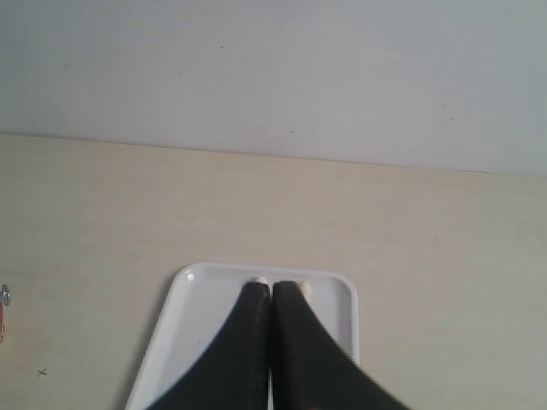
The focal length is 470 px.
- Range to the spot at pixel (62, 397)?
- ~42.0 cm
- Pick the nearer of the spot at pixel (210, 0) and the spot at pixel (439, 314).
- the spot at pixel (439, 314)
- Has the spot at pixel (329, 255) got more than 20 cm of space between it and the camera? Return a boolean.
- true
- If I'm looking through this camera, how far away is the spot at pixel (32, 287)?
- ~51.9 cm
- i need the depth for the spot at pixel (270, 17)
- ~55.4 cm
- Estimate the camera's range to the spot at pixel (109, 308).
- ~49.3 cm
